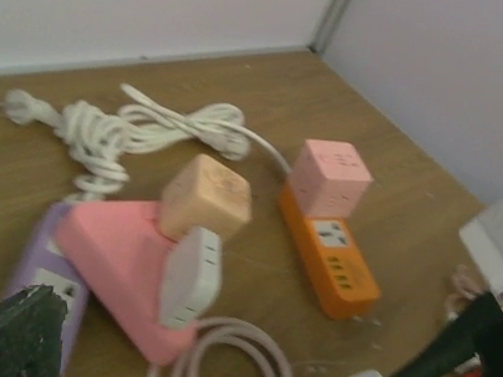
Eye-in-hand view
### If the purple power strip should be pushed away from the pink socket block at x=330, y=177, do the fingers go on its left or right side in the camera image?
right

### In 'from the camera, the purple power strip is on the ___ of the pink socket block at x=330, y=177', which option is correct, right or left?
left

